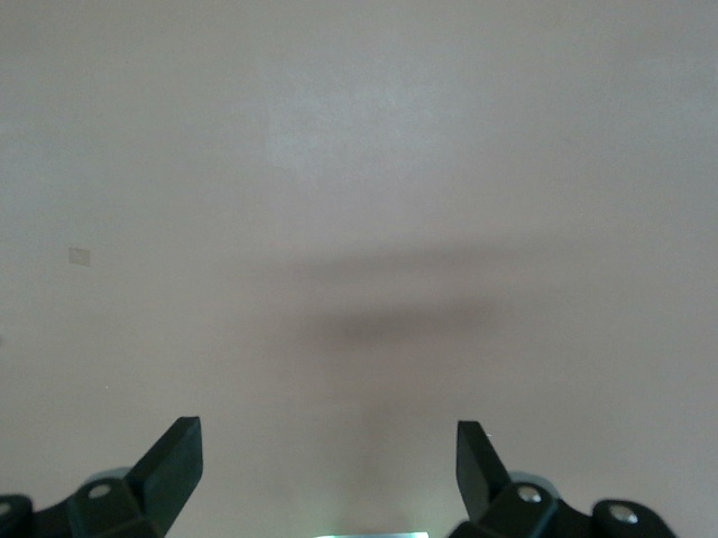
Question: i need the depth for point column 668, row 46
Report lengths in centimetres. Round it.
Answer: 51

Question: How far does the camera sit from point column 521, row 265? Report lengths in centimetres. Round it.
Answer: 57

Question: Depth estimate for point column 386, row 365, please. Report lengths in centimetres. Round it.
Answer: 61

